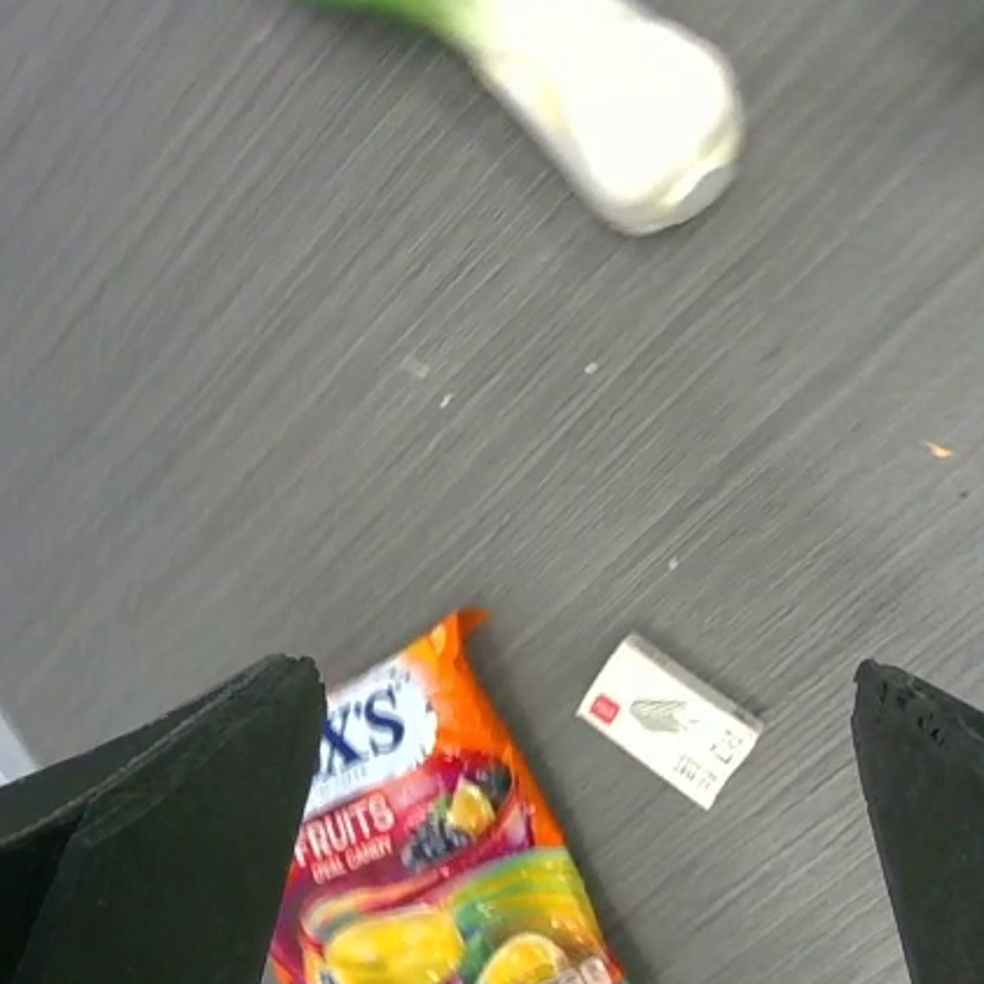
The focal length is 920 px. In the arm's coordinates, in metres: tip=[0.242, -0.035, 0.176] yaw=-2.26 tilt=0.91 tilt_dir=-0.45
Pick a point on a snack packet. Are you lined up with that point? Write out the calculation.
Snack packet: pixel (440, 957)
Spot straight below the gripper: (736, 619)
Error right in the image ~ -0.096 m
Error up in the image ~ -0.114 m
Image right, in the arm's axes = (cos(yaw), sin(yaw)) = (cos(-2.26), sin(-2.26)) = (-0.636, -0.772)
Image up, in the arm's axes = (-sin(yaw), cos(yaw)) = (0.772, -0.636)
Move = error right * image right + error up * image up = -0.096 * (-0.636, -0.772) + (-0.114) * (0.772, -0.636) = (-0.027, 0.147) m
Goal = tip + move = (0.242, -0.035) + (-0.027, 0.147) = (0.215, 0.112) m
Length of the move = sqrt((-0.027)**2 + 0.147**2) = 0.149 m
Lined up (within 0.02 m)? 0.149 >= 0.02, so no
